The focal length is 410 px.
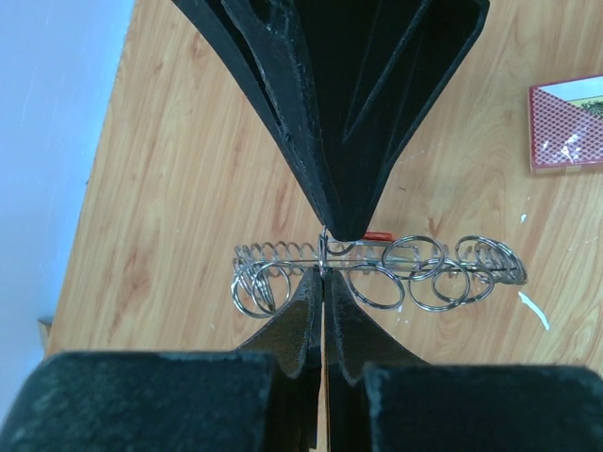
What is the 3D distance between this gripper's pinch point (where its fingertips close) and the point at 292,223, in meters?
0.274

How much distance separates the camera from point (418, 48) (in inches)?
4.40

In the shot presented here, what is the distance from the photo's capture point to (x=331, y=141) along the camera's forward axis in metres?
0.107

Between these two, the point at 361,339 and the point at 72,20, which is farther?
the point at 72,20

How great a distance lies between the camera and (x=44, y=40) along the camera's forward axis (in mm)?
545

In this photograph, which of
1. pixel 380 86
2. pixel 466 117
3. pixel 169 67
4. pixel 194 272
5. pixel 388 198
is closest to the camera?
pixel 380 86

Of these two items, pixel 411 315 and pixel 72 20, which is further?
pixel 72 20

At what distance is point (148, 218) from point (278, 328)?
0.486 meters

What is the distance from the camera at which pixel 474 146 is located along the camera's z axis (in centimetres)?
33.4

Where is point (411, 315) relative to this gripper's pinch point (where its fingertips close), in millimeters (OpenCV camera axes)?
(87, 60, 199)

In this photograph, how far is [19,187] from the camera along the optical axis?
0.565 metres

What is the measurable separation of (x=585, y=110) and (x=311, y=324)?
0.291 meters

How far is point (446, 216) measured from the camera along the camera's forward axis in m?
0.341

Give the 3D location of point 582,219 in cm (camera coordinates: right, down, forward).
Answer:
(21.0, -0.5, 28.8)

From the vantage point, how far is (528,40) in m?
0.319

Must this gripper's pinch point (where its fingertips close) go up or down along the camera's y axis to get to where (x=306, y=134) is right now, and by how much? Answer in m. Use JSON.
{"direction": "up", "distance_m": 0.042}

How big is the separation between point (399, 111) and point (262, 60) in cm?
4.6

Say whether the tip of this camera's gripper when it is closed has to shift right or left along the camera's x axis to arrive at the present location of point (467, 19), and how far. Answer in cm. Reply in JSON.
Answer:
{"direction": "right", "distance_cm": 3.6}

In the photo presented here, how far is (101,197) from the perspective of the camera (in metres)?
0.593

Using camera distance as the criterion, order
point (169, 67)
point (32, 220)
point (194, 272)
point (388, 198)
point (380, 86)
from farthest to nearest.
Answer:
point (32, 220) → point (169, 67) → point (194, 272) → point (388, 198) → point (380, 86)

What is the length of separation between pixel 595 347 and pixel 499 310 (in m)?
0.068

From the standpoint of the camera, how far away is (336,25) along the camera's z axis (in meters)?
0.088

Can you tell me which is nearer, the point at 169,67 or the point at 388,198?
the point at 388,198

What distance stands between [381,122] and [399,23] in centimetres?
2.7

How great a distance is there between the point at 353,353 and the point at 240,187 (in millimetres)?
398

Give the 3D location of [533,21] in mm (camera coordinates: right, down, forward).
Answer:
(189, -167, 319)

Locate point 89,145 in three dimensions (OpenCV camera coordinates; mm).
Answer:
(-313, -120, 624)
